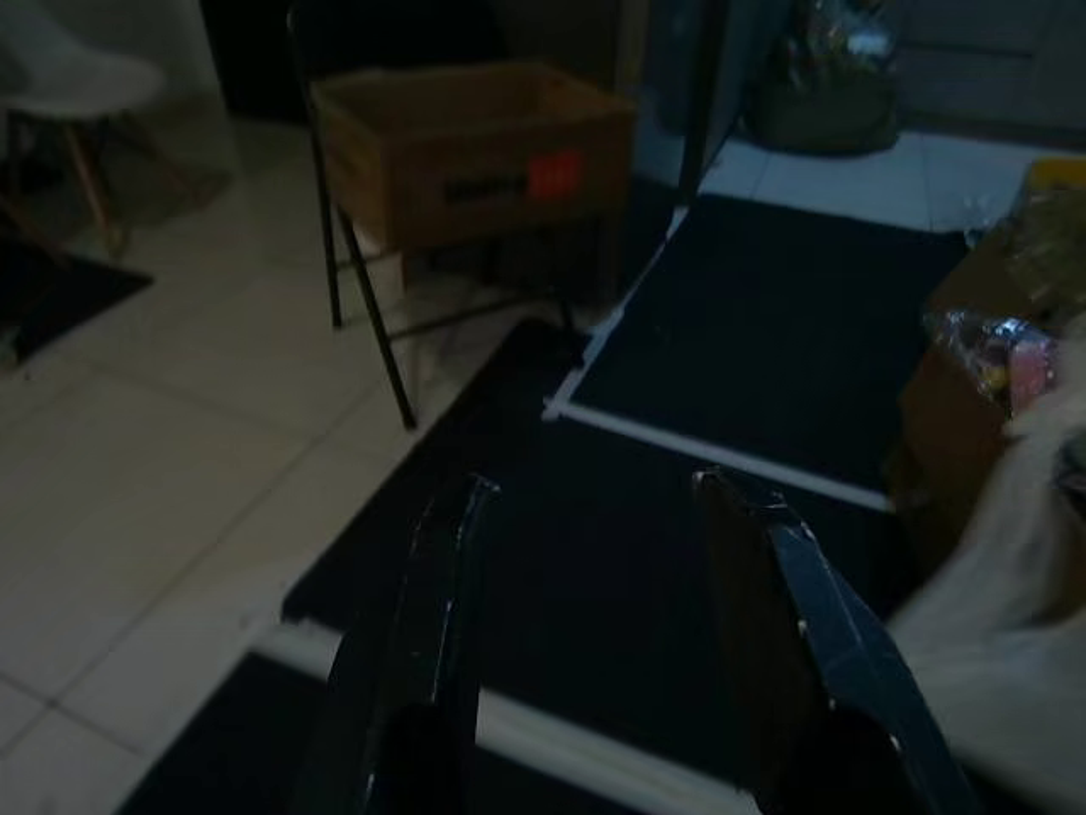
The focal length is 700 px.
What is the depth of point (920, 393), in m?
1.08
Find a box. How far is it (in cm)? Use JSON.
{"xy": [447, 157], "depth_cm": 96.4}
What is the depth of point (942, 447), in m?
1.00
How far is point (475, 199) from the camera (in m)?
1.03
